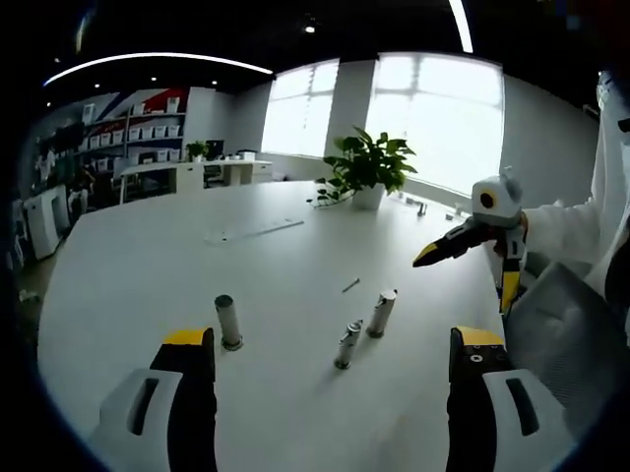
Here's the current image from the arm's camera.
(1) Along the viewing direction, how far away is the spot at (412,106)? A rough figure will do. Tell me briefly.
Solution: It's about 2.1 m away.
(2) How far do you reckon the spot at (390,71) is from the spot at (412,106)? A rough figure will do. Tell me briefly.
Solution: It's about 0.7 m.
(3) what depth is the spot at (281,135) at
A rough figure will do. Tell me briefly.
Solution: I'd estimate 3.6 m.
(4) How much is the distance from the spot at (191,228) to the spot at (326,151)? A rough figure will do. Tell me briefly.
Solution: It's about 2.8 m.
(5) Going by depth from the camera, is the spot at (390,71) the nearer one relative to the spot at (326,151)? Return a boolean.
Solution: True
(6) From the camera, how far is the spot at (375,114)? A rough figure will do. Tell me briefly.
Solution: The spot at (375,114) sits about 2.4 m away.
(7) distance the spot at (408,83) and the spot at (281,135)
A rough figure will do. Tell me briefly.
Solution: Approximately 2.5 m.
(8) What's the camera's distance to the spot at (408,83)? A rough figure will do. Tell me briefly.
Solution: 2.0 m from the camera.
